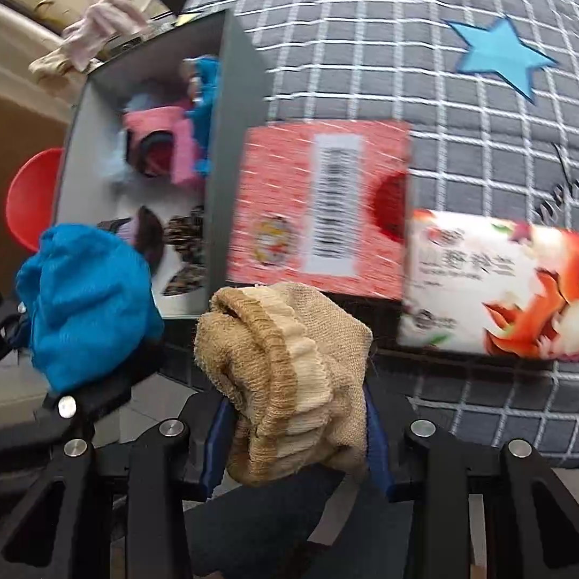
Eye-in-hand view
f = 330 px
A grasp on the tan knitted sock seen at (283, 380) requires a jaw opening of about 45 mm.
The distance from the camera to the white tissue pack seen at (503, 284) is 181 mm.
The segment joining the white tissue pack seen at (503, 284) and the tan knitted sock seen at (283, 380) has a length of 169 mm.
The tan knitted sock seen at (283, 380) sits 81 mm from the camera.
